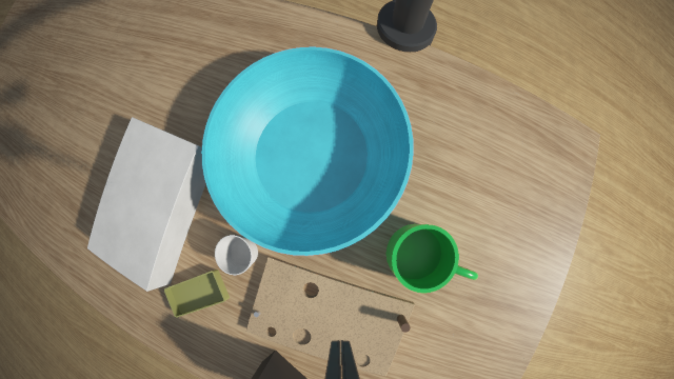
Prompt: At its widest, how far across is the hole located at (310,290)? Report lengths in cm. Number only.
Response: 2.1

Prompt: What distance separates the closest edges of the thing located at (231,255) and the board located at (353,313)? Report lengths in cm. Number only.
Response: 1.5

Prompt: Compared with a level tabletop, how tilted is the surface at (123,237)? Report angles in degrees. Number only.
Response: 0

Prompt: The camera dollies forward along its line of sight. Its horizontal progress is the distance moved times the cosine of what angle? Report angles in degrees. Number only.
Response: 84

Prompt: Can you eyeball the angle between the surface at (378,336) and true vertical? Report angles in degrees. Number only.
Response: 90

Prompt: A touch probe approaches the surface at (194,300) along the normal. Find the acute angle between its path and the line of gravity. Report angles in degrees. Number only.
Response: 0

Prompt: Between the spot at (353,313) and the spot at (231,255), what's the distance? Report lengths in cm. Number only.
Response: 18.0

